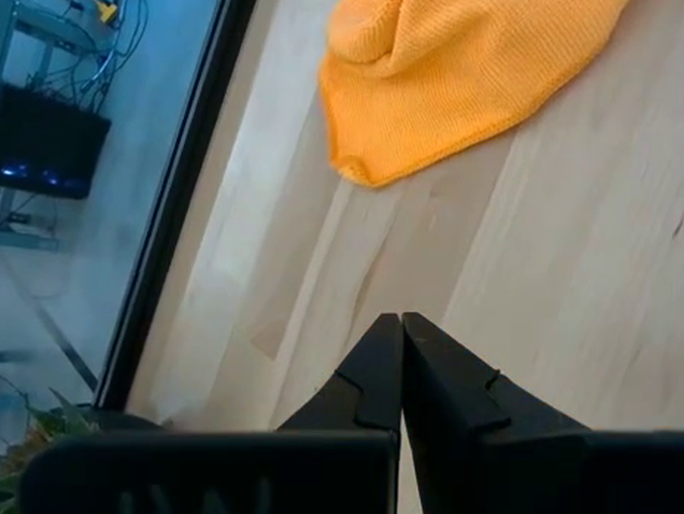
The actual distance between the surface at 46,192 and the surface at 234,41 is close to 2609 mm.
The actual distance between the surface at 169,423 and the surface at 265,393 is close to 109 mm.
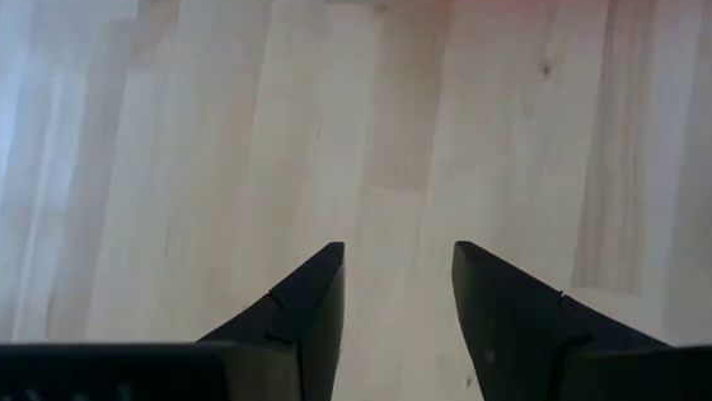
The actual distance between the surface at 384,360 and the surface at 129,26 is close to 360 mm.
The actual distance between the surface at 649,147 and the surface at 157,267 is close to 362 mm.
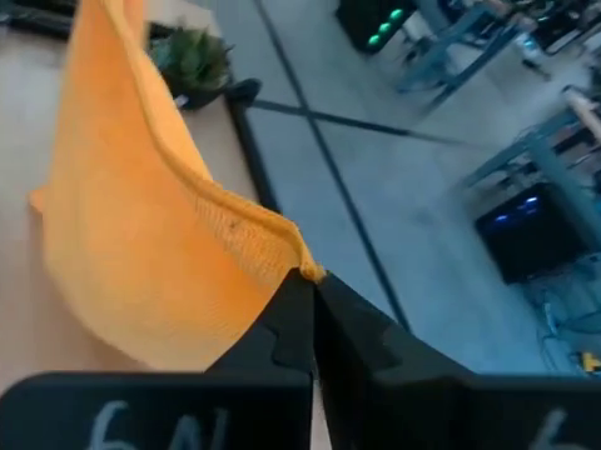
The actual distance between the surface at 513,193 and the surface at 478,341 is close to 1327 mm.
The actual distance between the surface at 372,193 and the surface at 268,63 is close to 986 mm.
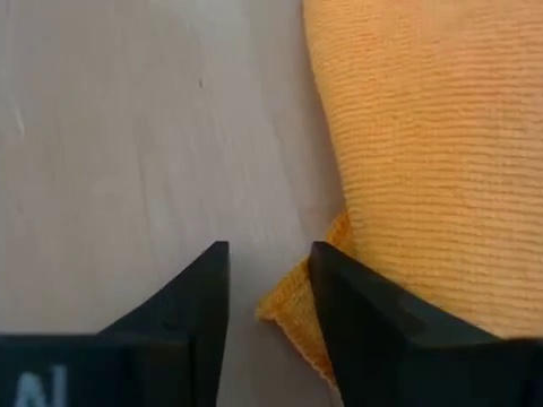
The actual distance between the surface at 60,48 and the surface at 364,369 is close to 128 mm.
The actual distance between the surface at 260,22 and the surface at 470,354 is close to 116 mm.
